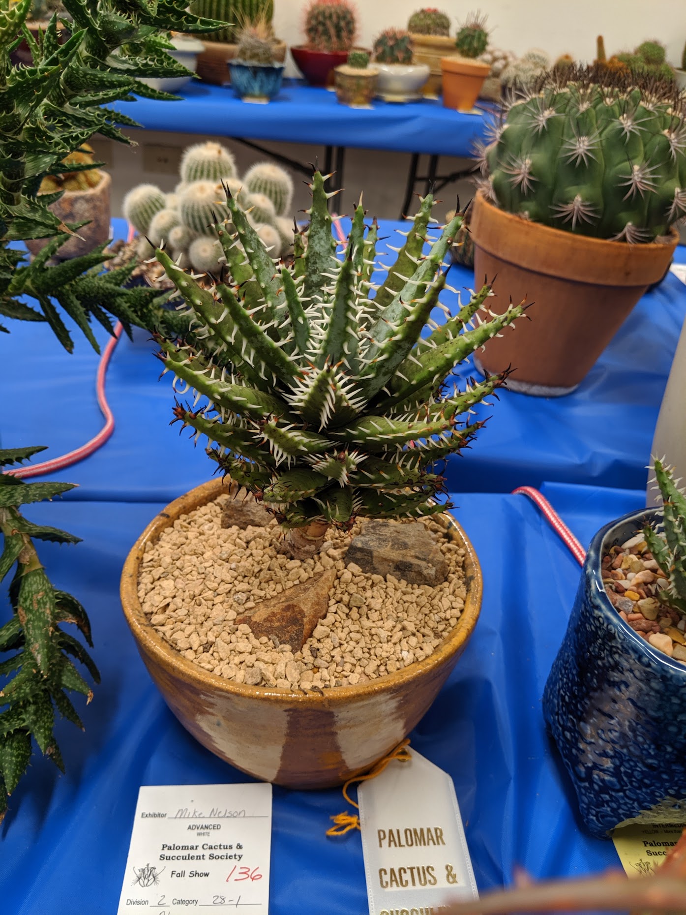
In the depth comparison of the potted aloe plant at (305, 498) and the blue speckled ceramic pot at (256, 79), the closer one is the potted aloe plant.
The flat stone in gravel at (399, 552) has a depth from the camera of 54 centimeters.
Measured across, the blue speckled ceramic pot at (256, 79) comes to 9 centimeters.
